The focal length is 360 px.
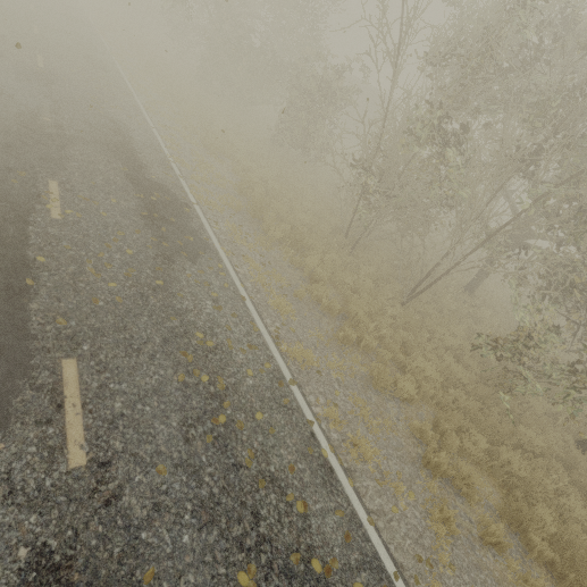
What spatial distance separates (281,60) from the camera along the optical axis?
2104 centimetres

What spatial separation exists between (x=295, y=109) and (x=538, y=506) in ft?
60.8

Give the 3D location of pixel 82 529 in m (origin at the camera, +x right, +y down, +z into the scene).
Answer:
(-2.13, 2.36, 3.66)

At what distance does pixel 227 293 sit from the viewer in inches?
312

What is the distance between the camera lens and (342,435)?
6.74m

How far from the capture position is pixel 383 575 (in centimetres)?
502

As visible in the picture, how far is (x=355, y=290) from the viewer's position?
449 inches

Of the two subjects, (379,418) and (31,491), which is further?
(379,418)

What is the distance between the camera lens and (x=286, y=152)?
19.8 meters

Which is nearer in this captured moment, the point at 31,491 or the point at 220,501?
the point at 31,491

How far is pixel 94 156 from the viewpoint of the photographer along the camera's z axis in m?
9.49

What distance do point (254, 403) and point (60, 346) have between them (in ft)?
9.87

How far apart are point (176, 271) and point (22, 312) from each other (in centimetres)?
295

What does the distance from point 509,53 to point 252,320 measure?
1487 centimetres

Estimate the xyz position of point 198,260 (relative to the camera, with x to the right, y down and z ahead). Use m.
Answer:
(-2.22, -0.78, 8.27)

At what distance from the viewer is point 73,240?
21.8 ft

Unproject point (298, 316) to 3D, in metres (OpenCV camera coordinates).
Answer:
(0.09, 0.53, 8.93)

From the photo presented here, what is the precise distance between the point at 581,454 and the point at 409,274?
7079 mm

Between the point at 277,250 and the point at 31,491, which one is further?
the point at 277,250

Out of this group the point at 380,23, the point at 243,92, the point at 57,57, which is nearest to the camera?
the point at 380,23

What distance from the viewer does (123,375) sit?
5.13m

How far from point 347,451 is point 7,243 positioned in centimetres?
681

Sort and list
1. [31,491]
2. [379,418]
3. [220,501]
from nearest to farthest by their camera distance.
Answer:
[31,491] < [220,501] < [379,418]
